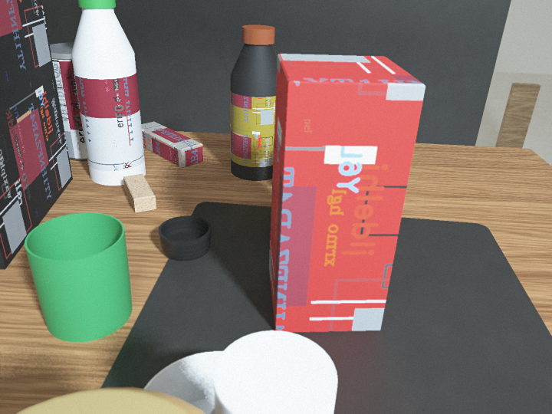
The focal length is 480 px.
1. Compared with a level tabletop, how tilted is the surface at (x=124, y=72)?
90 deg
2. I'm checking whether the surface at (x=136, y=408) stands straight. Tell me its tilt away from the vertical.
90 deg
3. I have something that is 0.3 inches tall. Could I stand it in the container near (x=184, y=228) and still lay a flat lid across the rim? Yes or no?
yes
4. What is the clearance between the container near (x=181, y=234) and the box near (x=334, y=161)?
1.9 inches
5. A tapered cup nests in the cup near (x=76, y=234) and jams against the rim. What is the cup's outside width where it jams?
2.0 inches
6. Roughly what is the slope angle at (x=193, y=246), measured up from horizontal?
88 deg
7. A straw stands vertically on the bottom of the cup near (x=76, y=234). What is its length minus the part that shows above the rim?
1.9 inches
